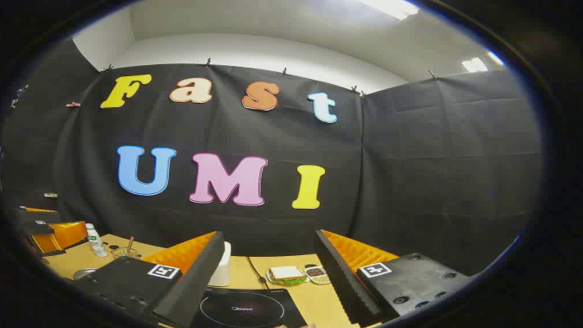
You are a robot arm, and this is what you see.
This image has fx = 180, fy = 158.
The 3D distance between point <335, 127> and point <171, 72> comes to 1.071 metres.
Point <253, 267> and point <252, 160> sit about 0.548 metres from each other.
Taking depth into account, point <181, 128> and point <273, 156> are 0.494 metres apart.
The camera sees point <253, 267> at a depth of 0.563 metres.
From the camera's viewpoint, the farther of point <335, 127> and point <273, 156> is point <335, 127>.
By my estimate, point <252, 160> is 0.812 metres from the camera.
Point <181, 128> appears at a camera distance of 0.706 metres.
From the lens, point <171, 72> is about 0.677 metres away.
